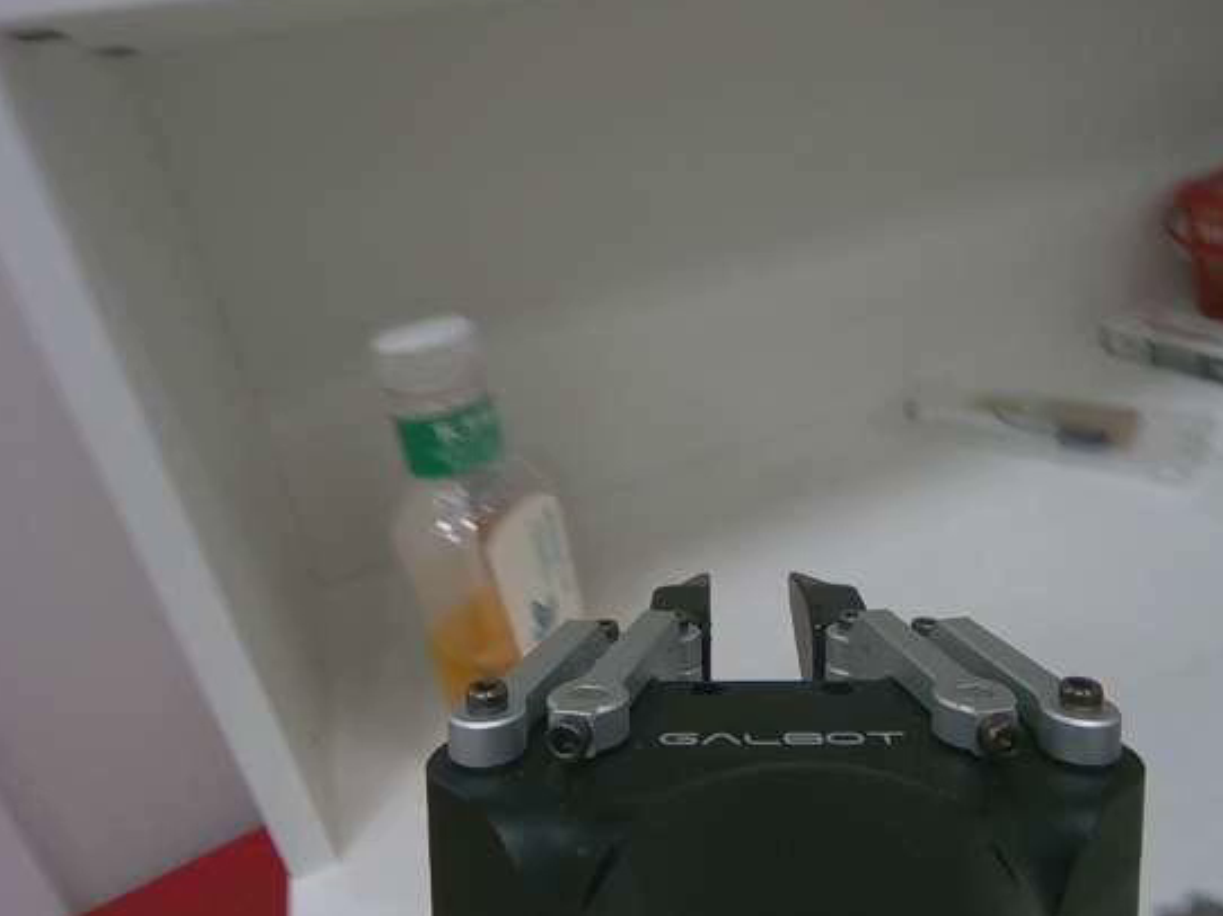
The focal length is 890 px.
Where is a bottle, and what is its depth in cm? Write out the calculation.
Location: (468, 504)
Edge pixels: (394, 525), (538, 478)
Span in pixels = √((538 − 394)² + (525 − 478)²) = 151 px
Physical span ≈ 6.2 cm
Depth = focal length × physical span ÷ span in pixels = 890 × 6.2 ÷ 151 = 36.5 cm
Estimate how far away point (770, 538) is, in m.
0.557
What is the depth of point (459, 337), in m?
0.344
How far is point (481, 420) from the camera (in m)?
0.350
